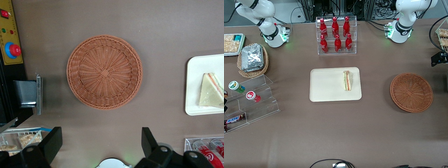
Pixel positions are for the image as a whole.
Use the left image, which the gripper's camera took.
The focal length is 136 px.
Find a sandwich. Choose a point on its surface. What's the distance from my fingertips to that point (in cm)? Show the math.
Where the fingertips would meet: at (102, 129), depth: about 16.3 cm
Sandwich: at (211, 91), depth: about 58.1 cm
Ahead = object depth - fingertip depth = 58.1 - 16.3 = 41.8 cm
Right of the fingertips: about 43.7 cm
Down from the fingertips: about -2.9 cm
Total distance = sqrt(ahead^2 + right^2 + down^2) = sqrt(41.8^2 + 43.7^2 + (-2.9)^2) = 60.5 cm
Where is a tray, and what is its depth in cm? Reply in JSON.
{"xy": [194, 82], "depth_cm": 58.2}
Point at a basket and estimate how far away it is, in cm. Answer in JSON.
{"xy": [104, 71], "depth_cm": 56.3}
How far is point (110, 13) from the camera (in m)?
0.517
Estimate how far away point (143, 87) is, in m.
0.595
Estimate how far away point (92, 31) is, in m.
0.535
